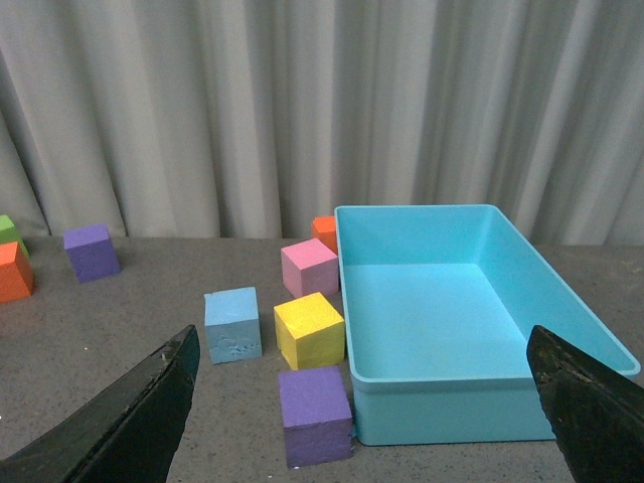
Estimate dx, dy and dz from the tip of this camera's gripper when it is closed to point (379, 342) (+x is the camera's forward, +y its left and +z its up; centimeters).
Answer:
(39.3, -6.3, -9.6)

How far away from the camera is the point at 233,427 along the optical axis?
1.293ft

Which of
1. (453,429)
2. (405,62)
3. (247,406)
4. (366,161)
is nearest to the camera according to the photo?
(453,429)

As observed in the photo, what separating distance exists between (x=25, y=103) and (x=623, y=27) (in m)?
0.887

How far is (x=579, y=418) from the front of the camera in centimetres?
8.2

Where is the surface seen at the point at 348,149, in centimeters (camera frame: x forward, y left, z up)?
(68.0, -4.4, 16.5)

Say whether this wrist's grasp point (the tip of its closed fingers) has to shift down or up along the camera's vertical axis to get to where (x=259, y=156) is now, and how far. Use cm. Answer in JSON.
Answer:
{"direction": "up", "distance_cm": 17.0}

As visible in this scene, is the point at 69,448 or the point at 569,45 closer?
the point at 69,448

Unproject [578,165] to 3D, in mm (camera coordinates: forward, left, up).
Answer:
(682, -439, 139)

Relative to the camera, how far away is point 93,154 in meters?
0.655

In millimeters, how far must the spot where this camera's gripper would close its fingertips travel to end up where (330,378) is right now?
288

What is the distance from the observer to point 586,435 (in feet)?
0.263

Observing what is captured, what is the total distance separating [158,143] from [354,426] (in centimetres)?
51.3

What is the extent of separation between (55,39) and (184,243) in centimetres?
35.1

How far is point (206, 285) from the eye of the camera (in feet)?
1.976

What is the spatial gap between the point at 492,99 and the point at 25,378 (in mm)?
725

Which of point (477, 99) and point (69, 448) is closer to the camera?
point (69, 448)

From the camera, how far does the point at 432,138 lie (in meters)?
0.668

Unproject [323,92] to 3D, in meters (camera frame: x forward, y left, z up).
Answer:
(0.623, -0.002, 0.241)

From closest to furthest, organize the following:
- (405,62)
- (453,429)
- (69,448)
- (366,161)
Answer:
1. (69,448)
2. (453,429)
3. (405,62)
4. (366,161)

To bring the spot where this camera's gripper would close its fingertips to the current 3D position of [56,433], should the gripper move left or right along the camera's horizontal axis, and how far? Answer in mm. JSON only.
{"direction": "left", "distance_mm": 51}

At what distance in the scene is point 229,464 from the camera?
361 millimetres

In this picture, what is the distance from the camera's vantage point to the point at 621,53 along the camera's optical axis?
0.590 meters

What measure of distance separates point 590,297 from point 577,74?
0.328m

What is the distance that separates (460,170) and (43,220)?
0.763 m

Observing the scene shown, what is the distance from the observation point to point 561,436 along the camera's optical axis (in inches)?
3.43
